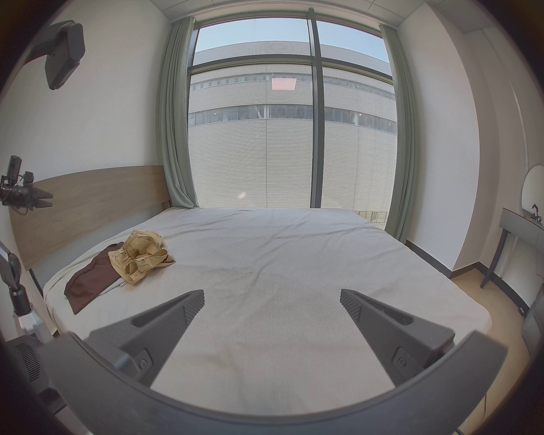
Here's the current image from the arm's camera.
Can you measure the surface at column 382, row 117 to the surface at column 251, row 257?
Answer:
About 192.4cm
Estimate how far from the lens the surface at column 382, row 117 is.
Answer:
About 116.7cm
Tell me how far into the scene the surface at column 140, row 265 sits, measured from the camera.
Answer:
About 42.1cm
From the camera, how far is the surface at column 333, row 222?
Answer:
About 104.3cm
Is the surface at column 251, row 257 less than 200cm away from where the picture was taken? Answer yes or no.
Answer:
Yes
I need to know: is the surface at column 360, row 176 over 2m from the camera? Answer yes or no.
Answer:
No
